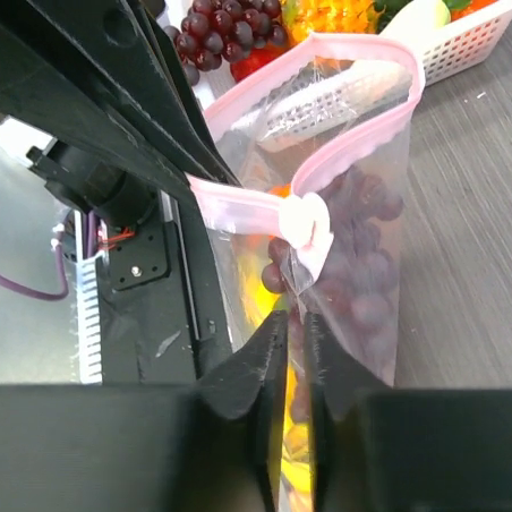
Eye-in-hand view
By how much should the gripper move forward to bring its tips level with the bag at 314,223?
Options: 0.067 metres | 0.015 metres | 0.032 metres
0.015 metres
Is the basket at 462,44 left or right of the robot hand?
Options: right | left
right
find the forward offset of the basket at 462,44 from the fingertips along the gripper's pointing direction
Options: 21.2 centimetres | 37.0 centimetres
37.0 centimetres
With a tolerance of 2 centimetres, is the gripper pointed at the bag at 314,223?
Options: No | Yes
No
